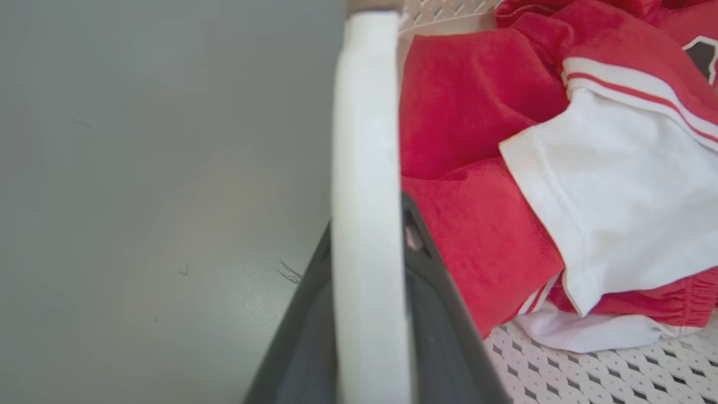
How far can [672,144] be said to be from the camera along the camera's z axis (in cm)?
14.5

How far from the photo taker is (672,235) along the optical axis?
163 millimetres

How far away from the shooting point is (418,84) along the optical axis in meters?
0.17

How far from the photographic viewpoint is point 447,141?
164 mm

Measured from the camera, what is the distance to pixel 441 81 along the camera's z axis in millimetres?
161

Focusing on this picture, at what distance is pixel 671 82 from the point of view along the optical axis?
0.15 metres

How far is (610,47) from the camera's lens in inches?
5.76
